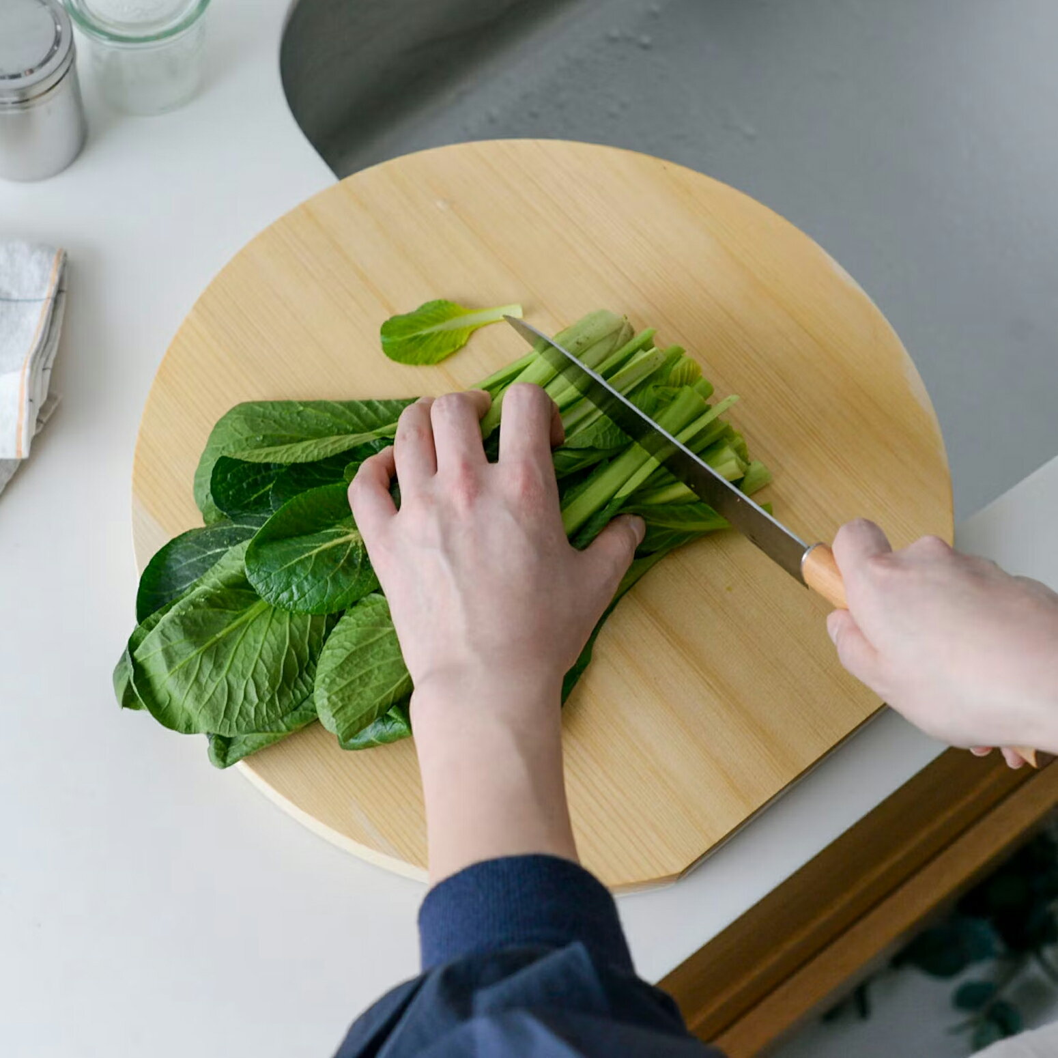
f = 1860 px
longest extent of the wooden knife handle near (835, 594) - 0.132 m.
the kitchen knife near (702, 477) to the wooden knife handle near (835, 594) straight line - 0.096 m.
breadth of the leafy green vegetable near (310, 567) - 0.180 m.
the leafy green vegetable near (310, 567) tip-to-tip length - 0.306 m.
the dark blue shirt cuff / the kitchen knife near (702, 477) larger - The kitchen knife.
